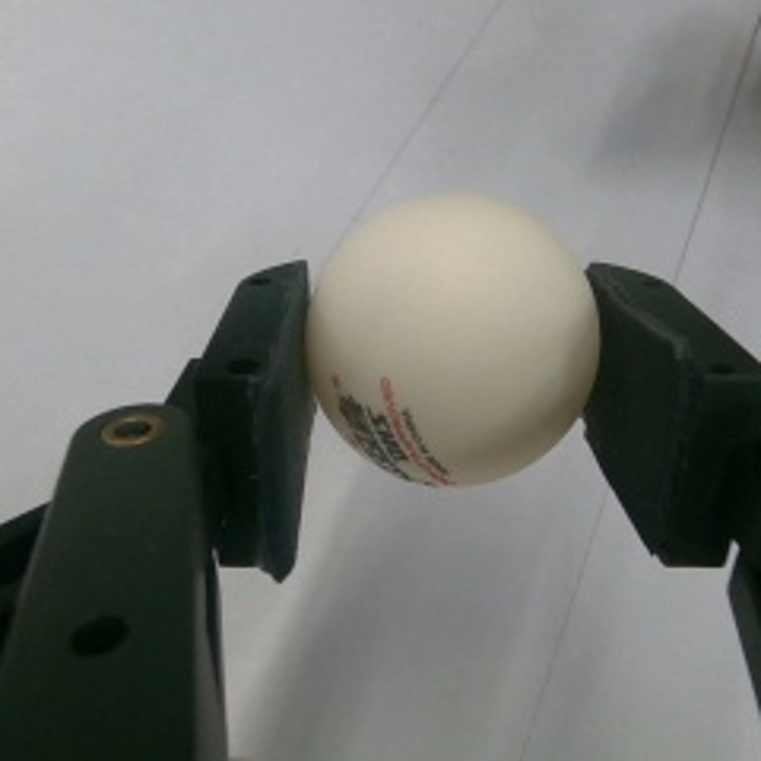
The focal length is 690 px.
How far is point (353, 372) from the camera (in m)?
0.08
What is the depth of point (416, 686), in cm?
14.3
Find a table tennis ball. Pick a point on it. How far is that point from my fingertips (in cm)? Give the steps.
Where the fingertips would meet: pixel (432, 350), depth ≈ 10.8 cm
Table tennis ball: pixel (451, 331), depth ≈ 7.2 cm
Ahead = object depth − fingertip depth = 7.2 − 10.8 = -3.6 cm
Right of the fingertips ≈ 0.1 cm
Down from the fingertips ≈ -0.1 cm
Distance = √(ahead² + right² + down²) = √((-3.6)² + 0.1² + (-0.1)²) = 3.6 cm
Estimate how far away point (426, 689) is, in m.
0.14
